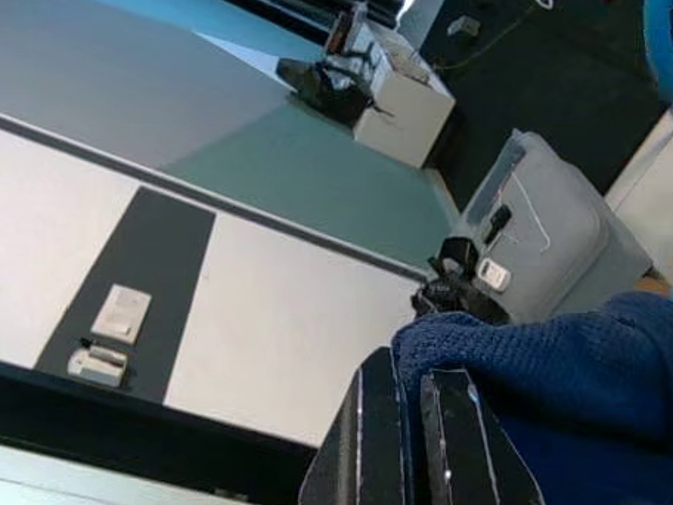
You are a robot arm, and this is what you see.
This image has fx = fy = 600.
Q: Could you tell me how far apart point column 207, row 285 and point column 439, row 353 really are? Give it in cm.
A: 121.0 cm
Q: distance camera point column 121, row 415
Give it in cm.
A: 95.4 cm
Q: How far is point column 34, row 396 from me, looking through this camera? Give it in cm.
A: 93.3 cm
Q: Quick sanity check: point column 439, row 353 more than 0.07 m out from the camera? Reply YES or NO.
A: YES
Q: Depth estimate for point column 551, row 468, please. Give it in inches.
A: 3.7 in
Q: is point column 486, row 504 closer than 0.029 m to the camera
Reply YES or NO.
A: NO
